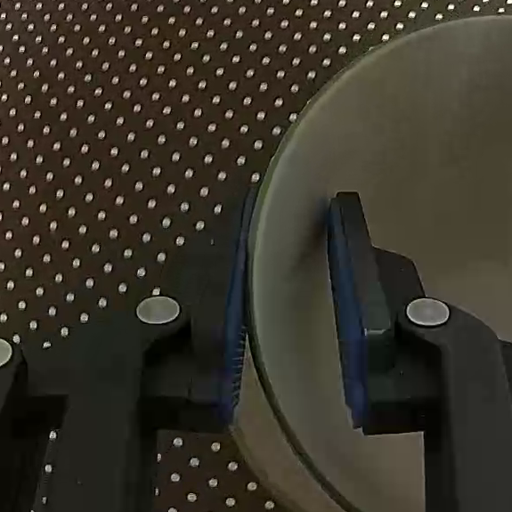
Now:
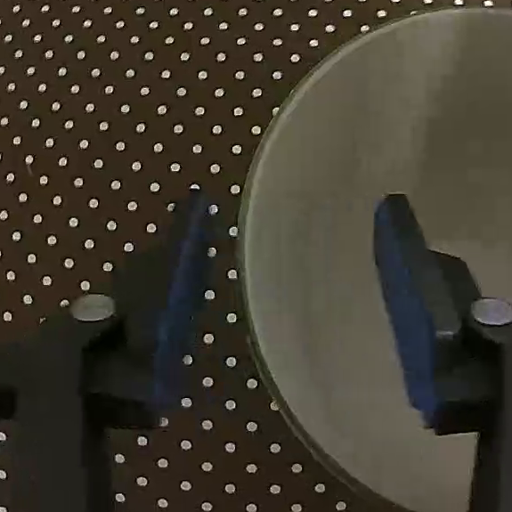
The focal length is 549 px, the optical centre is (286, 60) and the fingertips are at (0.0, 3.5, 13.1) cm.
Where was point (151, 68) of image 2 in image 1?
[182, 107]
